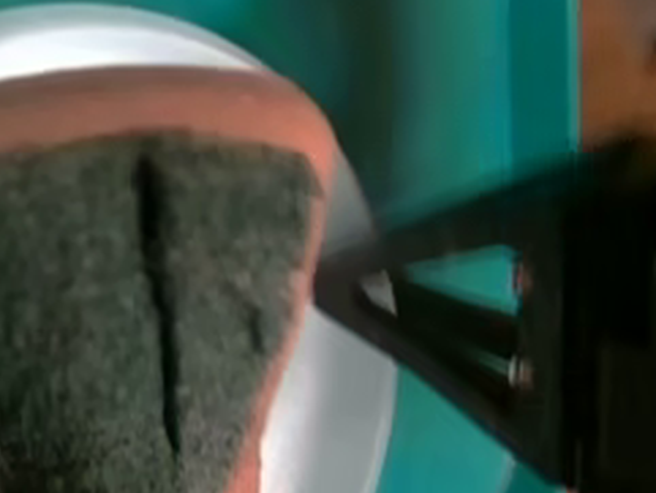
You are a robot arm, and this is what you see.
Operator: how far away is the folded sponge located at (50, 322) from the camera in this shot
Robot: The depth is 7.7 cm.
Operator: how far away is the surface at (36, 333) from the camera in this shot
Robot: The depth is 7.6 cm.
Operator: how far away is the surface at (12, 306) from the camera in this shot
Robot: The depth is 7.5 cm.
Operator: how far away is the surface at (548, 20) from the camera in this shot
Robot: The depth is 29.8 cm.
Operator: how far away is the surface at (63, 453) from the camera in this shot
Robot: The depth is 7.7 cm.
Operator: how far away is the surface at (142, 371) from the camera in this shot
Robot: The depth is 8.1 cm.
